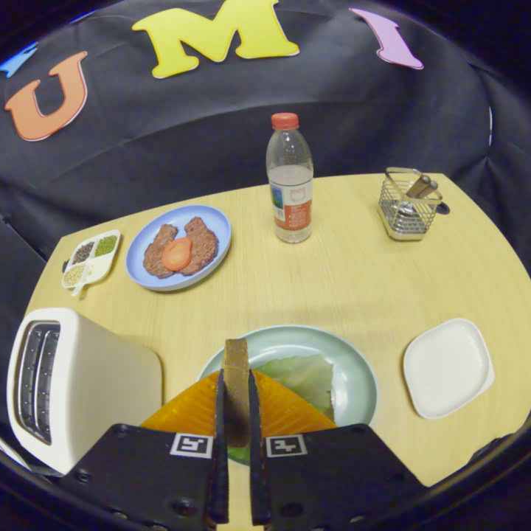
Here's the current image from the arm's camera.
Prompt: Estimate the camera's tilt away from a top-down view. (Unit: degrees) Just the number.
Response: 38

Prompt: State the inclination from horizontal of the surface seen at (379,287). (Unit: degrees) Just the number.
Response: 0

